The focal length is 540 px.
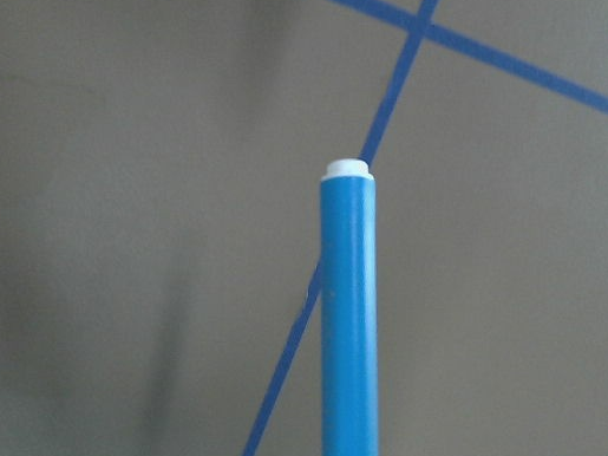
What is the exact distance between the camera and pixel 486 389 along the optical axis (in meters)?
0.464

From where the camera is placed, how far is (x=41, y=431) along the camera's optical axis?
35.4cm

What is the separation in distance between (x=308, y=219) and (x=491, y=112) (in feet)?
0.454

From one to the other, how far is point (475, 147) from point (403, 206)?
0.201 ft

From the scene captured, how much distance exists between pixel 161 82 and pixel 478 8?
0.190 metres

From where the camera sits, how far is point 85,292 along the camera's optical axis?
0.325 m

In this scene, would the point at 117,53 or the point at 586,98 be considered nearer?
the point at 117,53

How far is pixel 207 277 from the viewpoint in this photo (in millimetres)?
344

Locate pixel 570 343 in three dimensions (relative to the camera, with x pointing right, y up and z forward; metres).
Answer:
(0.233, -0.100, 0.472)

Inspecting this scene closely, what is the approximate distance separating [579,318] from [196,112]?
363 millimetres

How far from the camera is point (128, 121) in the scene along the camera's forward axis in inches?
11.57

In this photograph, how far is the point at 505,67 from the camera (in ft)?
1.140

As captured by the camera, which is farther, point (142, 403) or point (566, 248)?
point (566, 248)

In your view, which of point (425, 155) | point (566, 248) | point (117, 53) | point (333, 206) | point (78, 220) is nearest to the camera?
point (333, 206)

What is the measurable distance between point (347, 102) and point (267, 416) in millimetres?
236

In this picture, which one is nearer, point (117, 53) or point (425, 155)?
point (117, 53)

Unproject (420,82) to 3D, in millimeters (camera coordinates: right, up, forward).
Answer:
(71, 89, 335)

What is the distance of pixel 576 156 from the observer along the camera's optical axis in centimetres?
39.3

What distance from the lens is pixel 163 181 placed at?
0.312 meters

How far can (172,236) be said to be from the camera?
327 millimetres

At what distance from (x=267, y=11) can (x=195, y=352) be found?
0.715 feet

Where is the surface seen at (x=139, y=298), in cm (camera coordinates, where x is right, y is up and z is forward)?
(-10.2, -4.4, 33.6)

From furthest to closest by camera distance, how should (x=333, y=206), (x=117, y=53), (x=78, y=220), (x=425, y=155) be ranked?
(x=425, y=155), (x=78, y=220), (x=117, y=53), (x=333, y=206)
